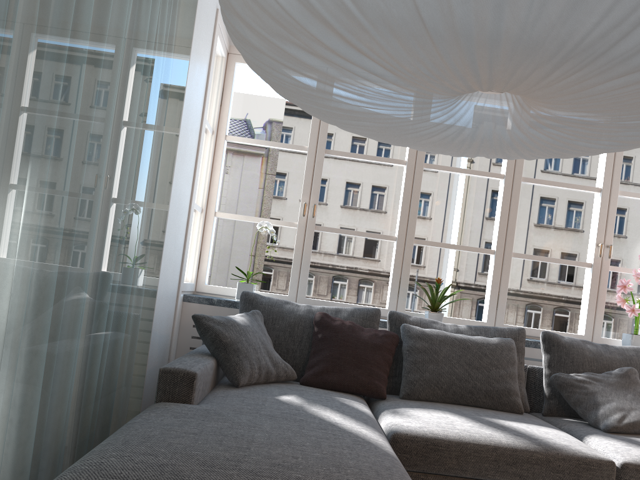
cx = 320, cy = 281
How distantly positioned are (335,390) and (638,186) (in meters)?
52.7

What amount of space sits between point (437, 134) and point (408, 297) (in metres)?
56.1

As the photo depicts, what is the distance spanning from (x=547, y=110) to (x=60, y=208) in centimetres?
137

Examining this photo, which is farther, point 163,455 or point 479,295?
point 479,295

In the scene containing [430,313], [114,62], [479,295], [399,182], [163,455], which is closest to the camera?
[163,455]

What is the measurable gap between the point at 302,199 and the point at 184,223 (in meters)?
0.92

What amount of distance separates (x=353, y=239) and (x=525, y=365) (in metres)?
56.2

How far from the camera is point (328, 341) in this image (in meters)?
2.97

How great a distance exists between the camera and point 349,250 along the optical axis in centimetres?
5929

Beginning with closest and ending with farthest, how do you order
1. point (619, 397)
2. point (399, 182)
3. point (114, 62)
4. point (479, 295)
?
1. point (114, 62)
2. point (619, 397)
3. point (479, 295)
4. point (399, 182)

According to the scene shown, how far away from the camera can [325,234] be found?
60.1m

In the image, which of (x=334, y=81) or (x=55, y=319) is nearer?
(x=334, y=81)

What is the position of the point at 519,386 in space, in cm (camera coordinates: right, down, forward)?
(112, 59, 309)

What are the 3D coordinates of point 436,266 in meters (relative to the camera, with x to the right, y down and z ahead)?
(11.87, -1.53, 56.30)

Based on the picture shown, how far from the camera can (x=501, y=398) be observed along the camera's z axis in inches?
114

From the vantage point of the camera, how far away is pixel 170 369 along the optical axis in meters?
2.20

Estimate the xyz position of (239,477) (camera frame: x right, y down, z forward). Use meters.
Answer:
(-0.21, 0.50, 1.42)

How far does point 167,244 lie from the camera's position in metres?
2.87

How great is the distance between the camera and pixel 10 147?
131cm

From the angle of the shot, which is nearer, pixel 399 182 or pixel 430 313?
pixel 430 313

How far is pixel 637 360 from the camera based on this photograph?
10.4 feet

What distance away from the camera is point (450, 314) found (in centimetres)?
5320

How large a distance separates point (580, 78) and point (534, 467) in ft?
5.41
